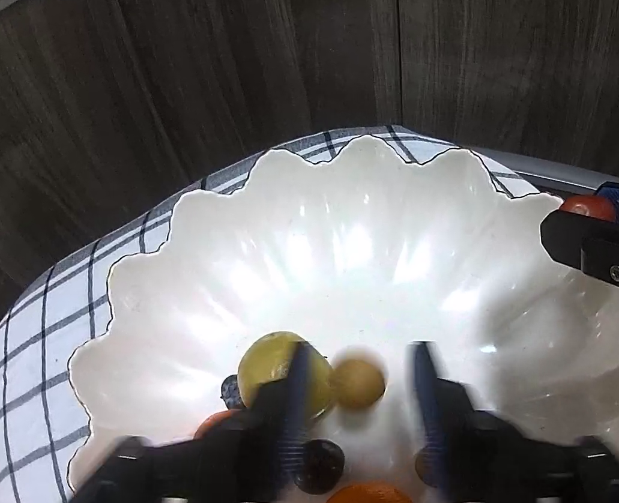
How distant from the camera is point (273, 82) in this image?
0.420 meters

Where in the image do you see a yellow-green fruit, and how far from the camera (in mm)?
(269, 366), 162 mm

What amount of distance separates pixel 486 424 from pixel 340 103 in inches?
15.88

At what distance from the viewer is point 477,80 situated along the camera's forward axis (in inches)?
12.62

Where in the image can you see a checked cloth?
(29, 330)

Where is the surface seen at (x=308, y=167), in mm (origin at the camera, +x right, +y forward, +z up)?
(-1, 236, 55)

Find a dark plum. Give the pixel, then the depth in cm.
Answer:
(320, 464), 15.2 cm

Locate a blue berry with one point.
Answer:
[230,386]

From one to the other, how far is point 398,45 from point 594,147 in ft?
0.804

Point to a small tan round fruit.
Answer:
(359, 383)

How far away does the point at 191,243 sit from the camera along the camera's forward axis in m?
0.226

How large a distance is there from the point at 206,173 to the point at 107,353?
472mm

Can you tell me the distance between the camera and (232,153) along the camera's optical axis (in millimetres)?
547

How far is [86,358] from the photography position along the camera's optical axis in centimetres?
17.1

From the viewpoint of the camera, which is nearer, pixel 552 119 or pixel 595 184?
pixel 552 119

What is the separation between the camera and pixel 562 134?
1.044 feet

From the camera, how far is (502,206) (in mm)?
190

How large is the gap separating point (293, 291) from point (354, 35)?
274 millimetres

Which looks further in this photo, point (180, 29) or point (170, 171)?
point (170, 171)

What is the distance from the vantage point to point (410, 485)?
0.152 m

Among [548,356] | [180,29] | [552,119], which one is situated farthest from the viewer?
[180,29]

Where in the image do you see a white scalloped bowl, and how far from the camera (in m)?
(365, 234), 0.237 m

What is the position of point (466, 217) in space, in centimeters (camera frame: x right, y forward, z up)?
(9.4, 20.7, 2.1)
